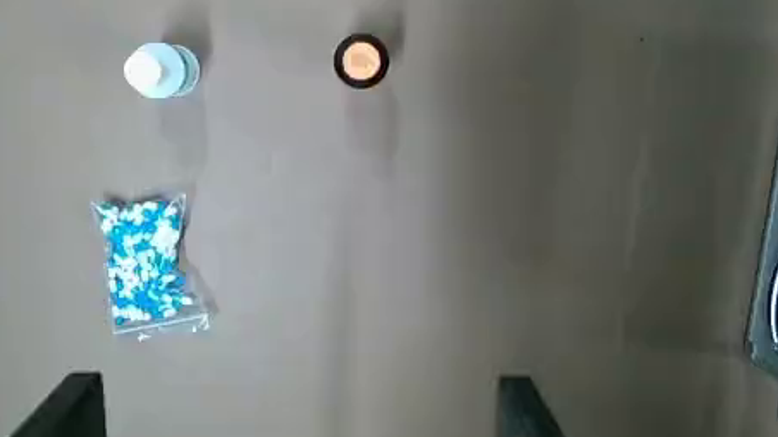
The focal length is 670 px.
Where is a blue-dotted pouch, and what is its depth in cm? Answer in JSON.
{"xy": [152, 296], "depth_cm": 63.3}
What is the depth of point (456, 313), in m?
0.640
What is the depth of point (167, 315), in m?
0.638
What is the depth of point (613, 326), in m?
0.639
